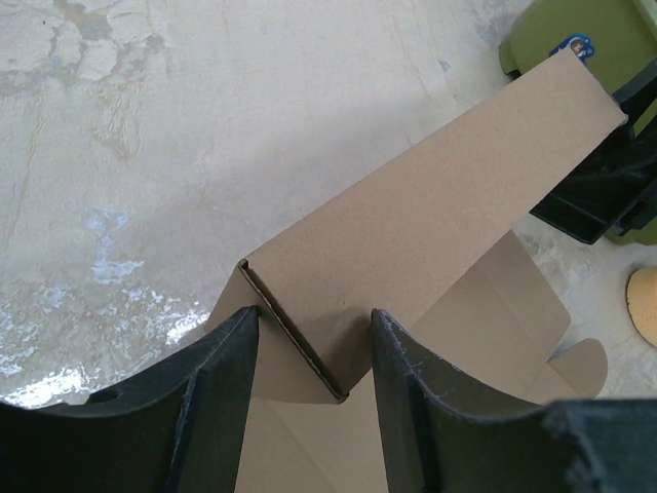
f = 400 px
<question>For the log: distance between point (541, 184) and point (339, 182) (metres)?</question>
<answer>About 0.200 metres, straight-line.</answer>
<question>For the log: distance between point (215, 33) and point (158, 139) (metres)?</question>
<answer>About 0.126 metres, straight-line.</answer>
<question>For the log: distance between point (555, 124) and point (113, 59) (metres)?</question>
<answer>About 0.334 metres, straight-line.</answer>
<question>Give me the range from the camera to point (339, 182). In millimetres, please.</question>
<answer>Somewhere near 379 millimetres.</answer>
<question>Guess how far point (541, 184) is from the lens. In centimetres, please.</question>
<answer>The camera is 21.2 centimetres from point (541, 184).</answer>
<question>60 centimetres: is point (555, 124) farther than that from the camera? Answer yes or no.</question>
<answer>No.</answer>
